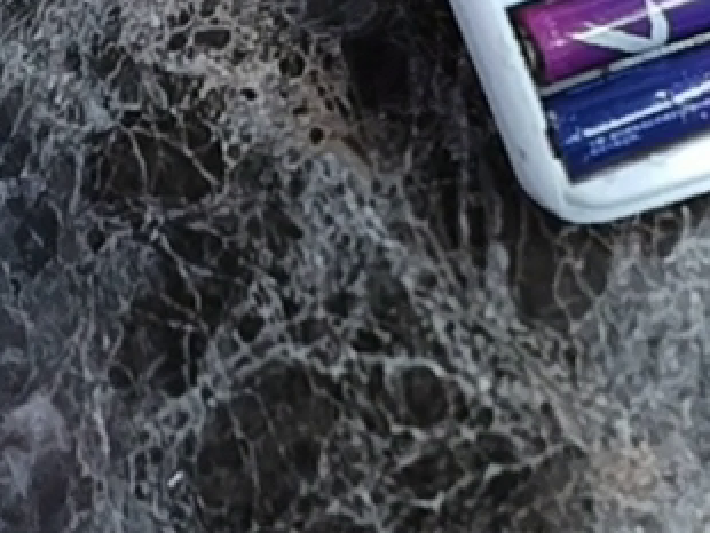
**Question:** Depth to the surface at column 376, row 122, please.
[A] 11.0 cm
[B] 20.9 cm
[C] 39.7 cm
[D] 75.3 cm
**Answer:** [A] 11.0 cm

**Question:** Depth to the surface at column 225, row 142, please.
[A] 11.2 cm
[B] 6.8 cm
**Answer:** [A] 11.2 cm

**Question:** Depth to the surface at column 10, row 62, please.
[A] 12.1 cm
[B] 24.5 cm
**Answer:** [A] 12.1 cm

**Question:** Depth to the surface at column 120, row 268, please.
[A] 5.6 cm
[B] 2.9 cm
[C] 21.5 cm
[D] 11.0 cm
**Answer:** [D] 11.0 cm

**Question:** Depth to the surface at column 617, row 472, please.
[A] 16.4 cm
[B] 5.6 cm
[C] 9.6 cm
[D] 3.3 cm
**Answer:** [C] 9.6 cm

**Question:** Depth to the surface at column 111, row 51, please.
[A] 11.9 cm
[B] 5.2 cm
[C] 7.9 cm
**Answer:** [A] 11.9 cm

